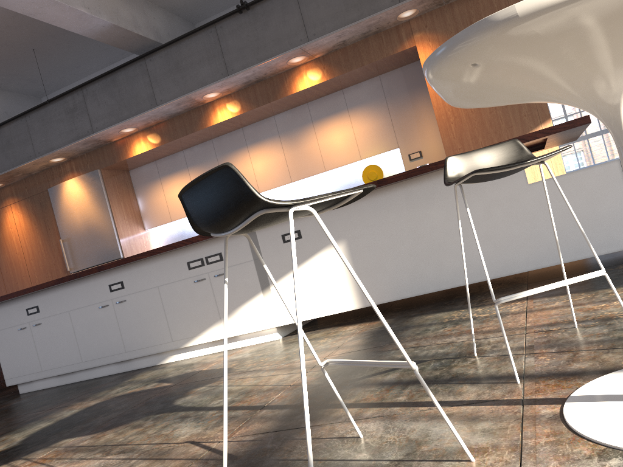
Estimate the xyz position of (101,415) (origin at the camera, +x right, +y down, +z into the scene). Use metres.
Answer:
(-1.35, 0.99, 3.12)

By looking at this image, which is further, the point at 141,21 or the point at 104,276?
the point at 141,21

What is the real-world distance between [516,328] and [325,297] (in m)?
1.78

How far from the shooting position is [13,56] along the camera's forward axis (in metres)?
6.78

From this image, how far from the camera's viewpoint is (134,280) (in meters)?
4.63

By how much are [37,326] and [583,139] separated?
12.9 meters

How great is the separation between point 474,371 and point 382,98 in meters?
4.94

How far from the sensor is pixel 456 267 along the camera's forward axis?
3690 millimetres

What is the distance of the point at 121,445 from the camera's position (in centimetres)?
234

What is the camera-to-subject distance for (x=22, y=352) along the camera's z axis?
16.9 feet

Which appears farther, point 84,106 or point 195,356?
point 84,106

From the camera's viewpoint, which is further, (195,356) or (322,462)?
(195,356)

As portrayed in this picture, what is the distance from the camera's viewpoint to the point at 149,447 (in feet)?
7.17

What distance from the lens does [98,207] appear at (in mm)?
7293

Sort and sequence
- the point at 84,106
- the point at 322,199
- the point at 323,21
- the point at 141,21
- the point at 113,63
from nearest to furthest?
the point at 322,199, the point at 323,21, the point at 141,21, the point at 84,106, the point at 113,63

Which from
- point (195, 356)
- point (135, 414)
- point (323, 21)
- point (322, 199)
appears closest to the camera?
point (322, 199)

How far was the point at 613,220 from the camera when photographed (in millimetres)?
3336

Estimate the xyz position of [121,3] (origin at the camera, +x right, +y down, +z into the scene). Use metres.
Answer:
(-2.32, -2.64, 5.88)

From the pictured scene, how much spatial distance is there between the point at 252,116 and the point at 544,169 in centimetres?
351

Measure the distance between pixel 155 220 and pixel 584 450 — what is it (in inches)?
286

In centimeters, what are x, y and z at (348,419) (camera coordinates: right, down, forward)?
(5, 61, 187)

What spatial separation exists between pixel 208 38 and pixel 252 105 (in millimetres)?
879

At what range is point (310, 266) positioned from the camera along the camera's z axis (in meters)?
4.06
